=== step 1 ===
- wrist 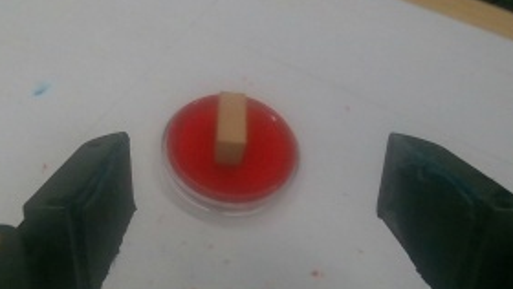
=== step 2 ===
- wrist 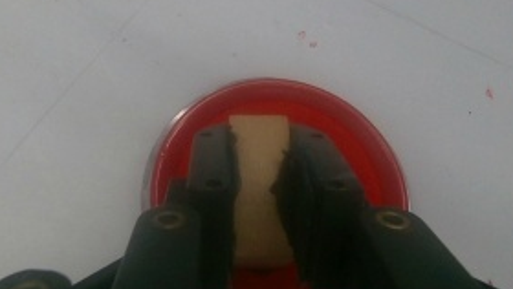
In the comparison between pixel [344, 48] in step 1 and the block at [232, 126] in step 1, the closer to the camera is the block at [232, 126] in step 1.
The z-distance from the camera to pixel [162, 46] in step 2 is 149 mm.
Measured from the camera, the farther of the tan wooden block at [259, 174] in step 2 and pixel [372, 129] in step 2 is pixel [372, 129] in step 2.
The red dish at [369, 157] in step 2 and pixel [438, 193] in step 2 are 35 mm apart.
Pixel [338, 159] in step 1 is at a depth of 259 mm.
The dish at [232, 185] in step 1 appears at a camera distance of 212 mm.
